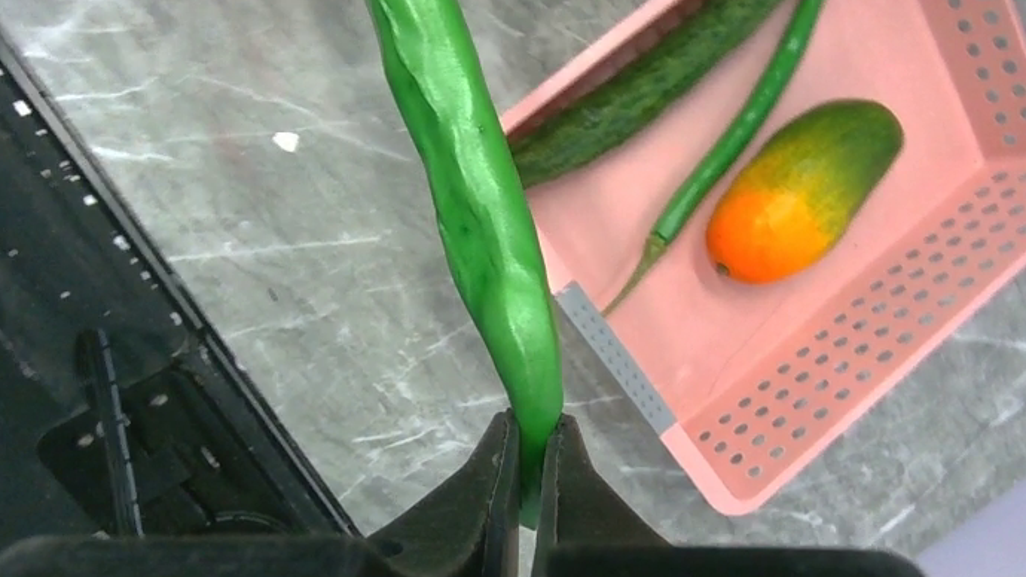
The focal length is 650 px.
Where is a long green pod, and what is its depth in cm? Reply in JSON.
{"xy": [433, 75], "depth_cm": 12.6}
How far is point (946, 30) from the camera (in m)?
0.363
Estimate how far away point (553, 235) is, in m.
0.332
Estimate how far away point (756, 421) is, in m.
0.345
